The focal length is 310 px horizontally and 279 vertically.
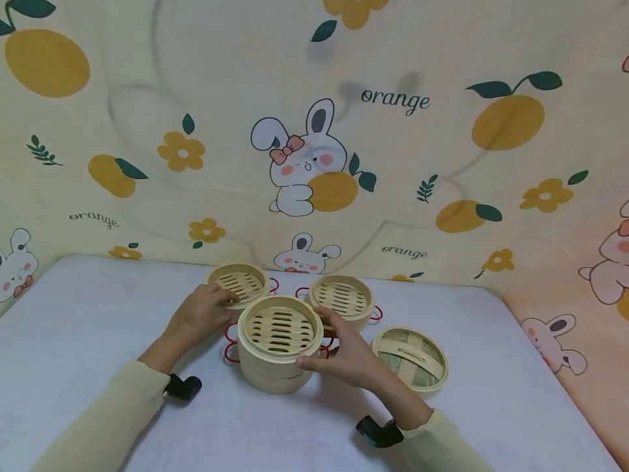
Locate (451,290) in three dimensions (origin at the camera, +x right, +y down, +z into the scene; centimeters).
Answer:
(31.5, 14.0, 74.4)

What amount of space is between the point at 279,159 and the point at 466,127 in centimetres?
27.9

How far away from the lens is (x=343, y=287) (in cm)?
66.1

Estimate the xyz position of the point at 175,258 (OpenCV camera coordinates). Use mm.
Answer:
(-311, 56, 683)

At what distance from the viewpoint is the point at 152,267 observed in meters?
0.67

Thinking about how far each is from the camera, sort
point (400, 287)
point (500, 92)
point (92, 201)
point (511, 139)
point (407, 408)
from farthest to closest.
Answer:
point (400, 287) → point (92, 201) → point (511, 139) → point (500, 92) → point (407, 408)

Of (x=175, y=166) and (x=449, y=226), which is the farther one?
(x=449, y=226)

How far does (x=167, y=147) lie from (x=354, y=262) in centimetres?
44.6

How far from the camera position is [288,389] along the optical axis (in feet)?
1.58

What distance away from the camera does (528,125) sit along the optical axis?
46.5 centimetres

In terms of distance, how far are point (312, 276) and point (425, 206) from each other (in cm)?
29.3

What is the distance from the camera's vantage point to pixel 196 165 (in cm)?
48.5

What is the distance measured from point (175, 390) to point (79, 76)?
0.50 m

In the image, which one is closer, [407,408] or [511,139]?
[407,408]

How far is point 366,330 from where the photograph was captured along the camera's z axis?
610 mm

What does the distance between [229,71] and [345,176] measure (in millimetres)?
238

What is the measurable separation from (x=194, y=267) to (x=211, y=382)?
295mm

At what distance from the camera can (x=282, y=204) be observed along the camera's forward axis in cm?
55.8

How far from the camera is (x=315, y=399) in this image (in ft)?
1.63

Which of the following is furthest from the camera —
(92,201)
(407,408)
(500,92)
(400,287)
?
(400,287)

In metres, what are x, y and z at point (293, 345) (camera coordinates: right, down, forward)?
(-0.031, 0.182, 0.468)

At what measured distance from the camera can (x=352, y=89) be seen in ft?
1.37

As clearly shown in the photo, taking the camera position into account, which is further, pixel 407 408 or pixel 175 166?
pixel 175 166
